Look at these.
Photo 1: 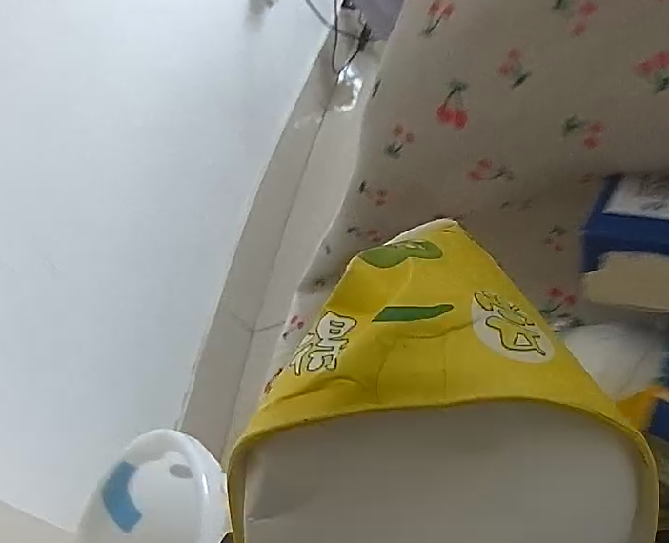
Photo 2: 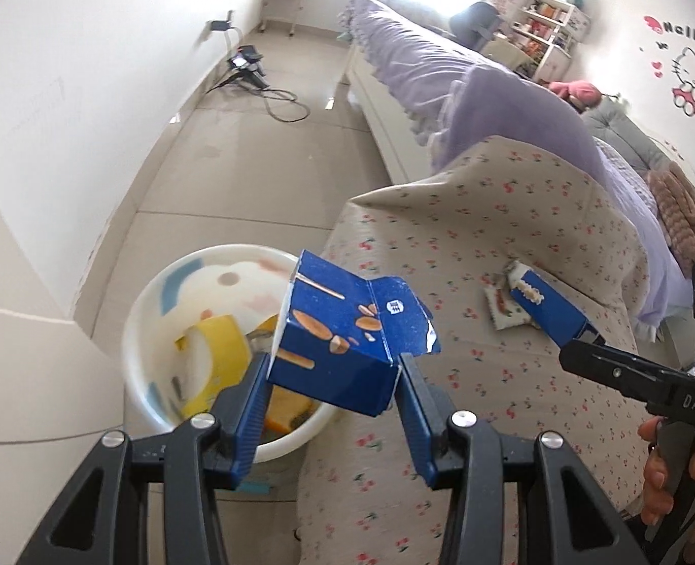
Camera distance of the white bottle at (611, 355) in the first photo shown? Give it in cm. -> 16.7 cm
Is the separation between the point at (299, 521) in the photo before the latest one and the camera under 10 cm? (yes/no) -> yes
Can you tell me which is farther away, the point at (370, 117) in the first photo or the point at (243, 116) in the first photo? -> the point at (243, 116) in the first photo
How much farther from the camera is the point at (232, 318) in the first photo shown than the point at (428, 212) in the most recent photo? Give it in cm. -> 54.3 cm
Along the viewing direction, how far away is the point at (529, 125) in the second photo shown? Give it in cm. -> 29.3 cm
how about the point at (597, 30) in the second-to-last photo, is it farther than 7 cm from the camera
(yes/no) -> yes
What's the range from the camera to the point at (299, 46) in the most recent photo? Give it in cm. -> 181.5 cm
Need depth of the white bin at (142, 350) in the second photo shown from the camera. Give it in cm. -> 21.3 cm
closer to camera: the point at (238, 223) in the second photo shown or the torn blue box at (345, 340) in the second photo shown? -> the torn blue box at (345, 340) in the second photo shown
